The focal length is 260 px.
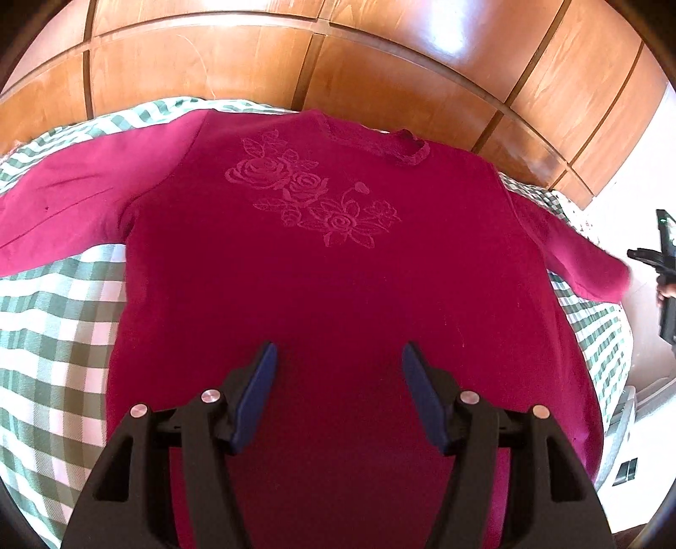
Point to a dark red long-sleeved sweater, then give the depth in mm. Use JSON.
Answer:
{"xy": [338, 275], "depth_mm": 148}

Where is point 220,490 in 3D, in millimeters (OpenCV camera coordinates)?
(-26, 47, 39)

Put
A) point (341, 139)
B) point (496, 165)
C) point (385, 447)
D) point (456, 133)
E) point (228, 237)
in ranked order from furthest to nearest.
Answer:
1. point (496, 165)
2. point (456, 133)
3. point (341, 139)
4. point (228, 237)
5. point (385, 447)

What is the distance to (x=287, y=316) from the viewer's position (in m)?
0.126

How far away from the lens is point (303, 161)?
192mm

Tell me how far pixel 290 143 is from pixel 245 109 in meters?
0.165

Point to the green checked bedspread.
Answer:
(47, 321)

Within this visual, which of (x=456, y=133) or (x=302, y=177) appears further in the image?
(x=456, y=133)

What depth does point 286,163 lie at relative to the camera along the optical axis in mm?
185

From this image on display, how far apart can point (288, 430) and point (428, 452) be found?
0.234 ft

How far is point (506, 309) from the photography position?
17.3 cm

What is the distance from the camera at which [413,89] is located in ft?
1.140

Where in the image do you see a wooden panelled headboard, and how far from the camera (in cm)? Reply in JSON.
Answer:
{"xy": [338, 76], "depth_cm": 32.1}

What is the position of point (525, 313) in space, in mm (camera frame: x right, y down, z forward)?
(161, 28, 177)

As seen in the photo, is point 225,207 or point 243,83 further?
point 243,83

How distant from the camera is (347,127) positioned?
0.249 m

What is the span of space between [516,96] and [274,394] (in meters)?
0.635

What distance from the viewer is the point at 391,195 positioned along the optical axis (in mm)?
200

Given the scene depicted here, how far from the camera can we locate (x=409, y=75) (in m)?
0.323

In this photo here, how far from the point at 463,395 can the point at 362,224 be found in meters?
0.130
